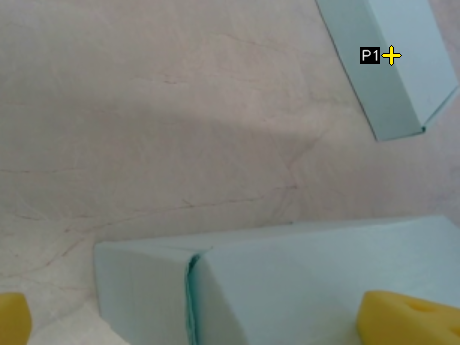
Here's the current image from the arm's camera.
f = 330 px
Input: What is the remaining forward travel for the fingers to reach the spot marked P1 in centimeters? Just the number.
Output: 22.6
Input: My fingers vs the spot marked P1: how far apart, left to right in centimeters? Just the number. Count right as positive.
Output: 17.0
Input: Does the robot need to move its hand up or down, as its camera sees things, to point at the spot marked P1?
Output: up
